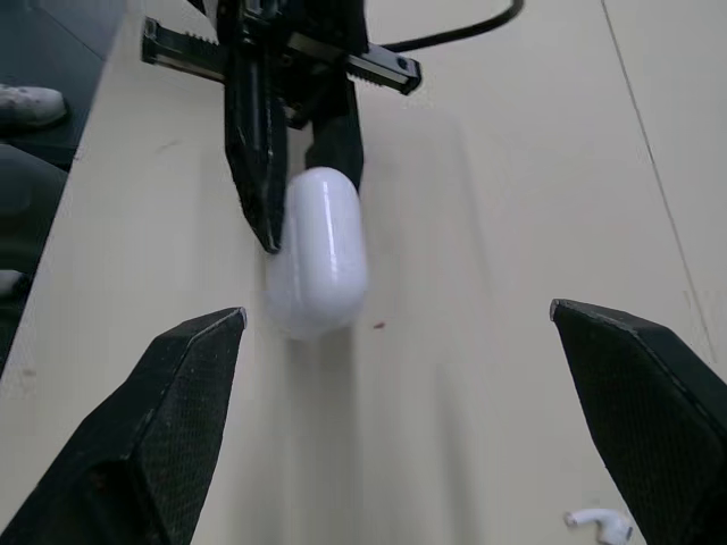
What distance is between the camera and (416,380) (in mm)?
228

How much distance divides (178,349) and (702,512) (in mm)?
81

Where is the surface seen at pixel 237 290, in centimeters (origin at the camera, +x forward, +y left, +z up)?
(22.2, 6.4, -0.8)

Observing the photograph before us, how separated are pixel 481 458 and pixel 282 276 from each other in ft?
0.483

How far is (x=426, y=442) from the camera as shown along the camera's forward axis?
217 millimetres

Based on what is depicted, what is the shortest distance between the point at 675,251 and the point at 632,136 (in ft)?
0.334

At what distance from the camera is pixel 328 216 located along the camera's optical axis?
14.1 centimetres

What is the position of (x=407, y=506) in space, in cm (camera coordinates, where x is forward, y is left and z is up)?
(20.3, -1.9, -10.7)

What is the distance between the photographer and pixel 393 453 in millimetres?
211

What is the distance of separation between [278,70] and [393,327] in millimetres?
135

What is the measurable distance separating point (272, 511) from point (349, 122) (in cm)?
16.6

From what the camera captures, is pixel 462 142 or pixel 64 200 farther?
pixel 462 142

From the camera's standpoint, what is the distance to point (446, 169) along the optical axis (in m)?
0.290

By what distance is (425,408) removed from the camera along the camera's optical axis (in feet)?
0.733

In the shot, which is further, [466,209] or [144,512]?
[466,209]

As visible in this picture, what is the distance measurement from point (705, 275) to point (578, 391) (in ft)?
0.977

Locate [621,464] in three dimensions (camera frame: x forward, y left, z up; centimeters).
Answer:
(7.6, -4.4, -3.3)

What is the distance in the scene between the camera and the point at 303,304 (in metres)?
0.133

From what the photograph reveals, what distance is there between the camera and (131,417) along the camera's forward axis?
61 mm

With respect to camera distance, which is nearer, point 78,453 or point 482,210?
point 78,453

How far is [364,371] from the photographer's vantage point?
0.223 metres

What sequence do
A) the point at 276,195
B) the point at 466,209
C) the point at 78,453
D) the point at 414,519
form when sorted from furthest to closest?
the point at 466,209 → the point at 414,519 → the point at 276,195 → the point at 78,453

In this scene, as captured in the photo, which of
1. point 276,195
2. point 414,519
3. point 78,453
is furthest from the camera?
point 414,519
